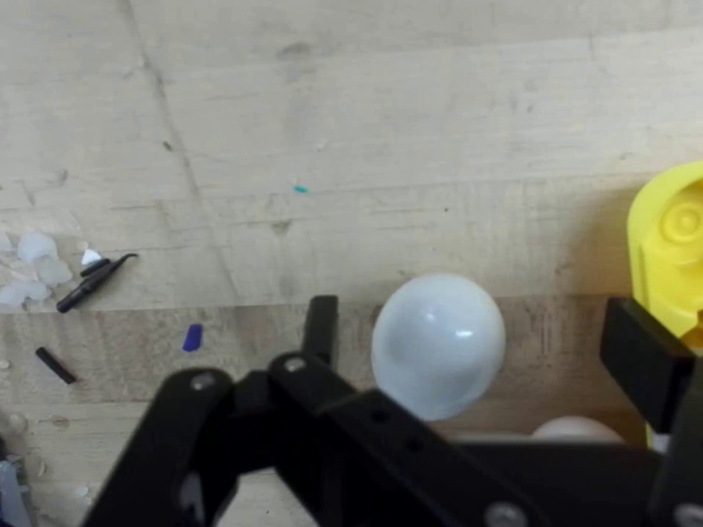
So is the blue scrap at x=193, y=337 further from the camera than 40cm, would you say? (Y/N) N
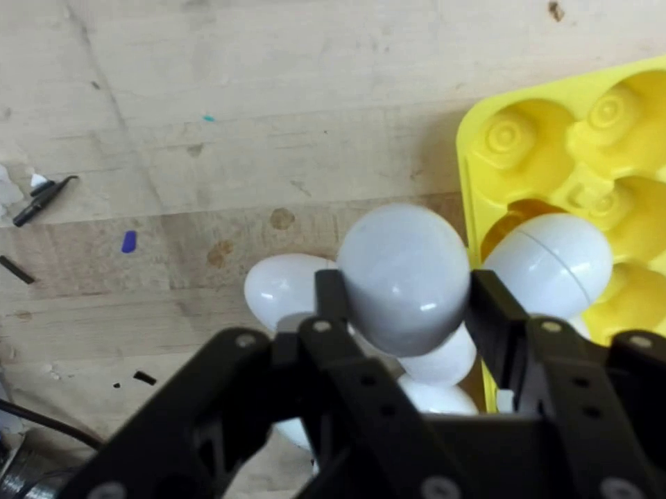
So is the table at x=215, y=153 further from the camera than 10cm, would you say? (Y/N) Y
